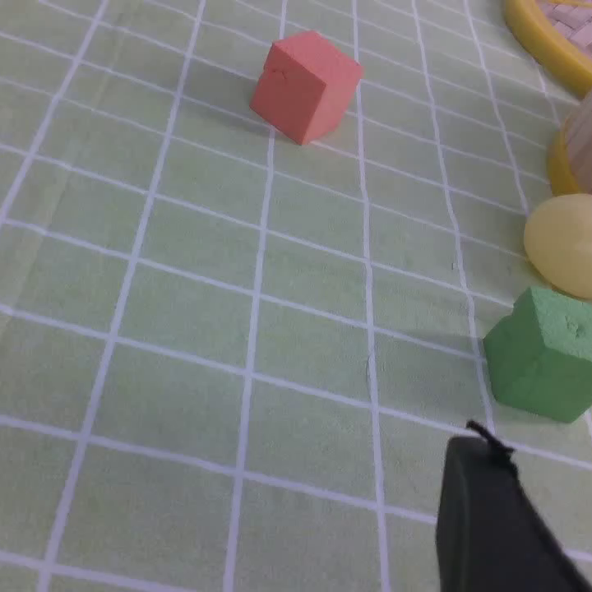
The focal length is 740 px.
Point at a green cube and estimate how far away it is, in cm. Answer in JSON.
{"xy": [555, 353], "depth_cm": 26.3}
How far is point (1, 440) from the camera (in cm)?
20.2
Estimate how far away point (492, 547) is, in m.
0.087
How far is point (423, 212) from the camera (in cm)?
35.5
